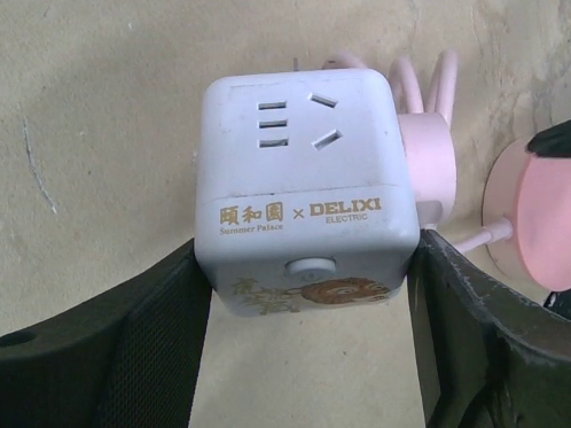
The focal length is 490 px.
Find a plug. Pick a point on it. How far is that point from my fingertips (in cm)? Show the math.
Where the fingertips would meet: pixel (319, 238), depth ≈ 14.8 cm
Plug: pixel (306, 199), depth ≈ 12.2 cm
Ahead = object depth − fingertip depth = 12.2 − 14.8 = -2.6 cm
Right of the fingertips ≈ -0.2 cm
Down from the fingertips ≈ -1.4 cm
Straight-line distance = √(ahead² + right² + down²) = √((-2.6)² + (-0.2)² + (-1.4)²) = 3.0 cm
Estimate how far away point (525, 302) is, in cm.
9.3
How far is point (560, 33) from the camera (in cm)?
35.7
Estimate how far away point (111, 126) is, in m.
0.193
